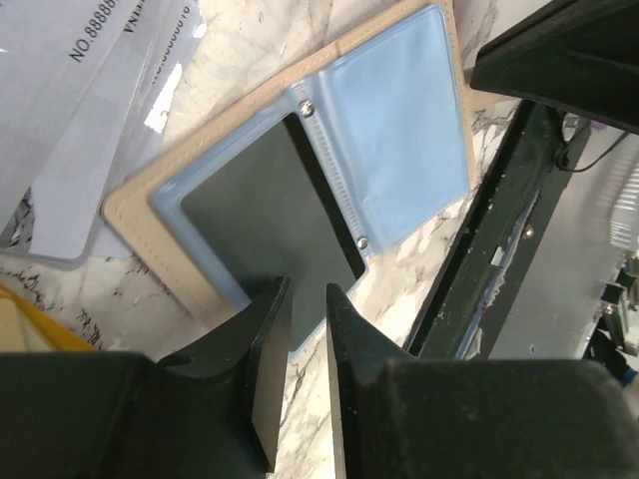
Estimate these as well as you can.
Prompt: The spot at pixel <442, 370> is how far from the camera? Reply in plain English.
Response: The depth is 33 mm.

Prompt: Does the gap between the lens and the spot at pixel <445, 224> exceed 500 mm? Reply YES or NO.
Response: NO.

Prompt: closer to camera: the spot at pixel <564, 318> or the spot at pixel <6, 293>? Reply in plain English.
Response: Looks like the spot at pixel <6, 293>.

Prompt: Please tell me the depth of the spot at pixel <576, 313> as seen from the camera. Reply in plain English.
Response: 571 mm from the camera.

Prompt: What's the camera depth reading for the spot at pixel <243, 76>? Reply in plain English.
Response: Somewhere near 132 mm.

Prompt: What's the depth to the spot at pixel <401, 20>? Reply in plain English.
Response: 154 mm, roughly.

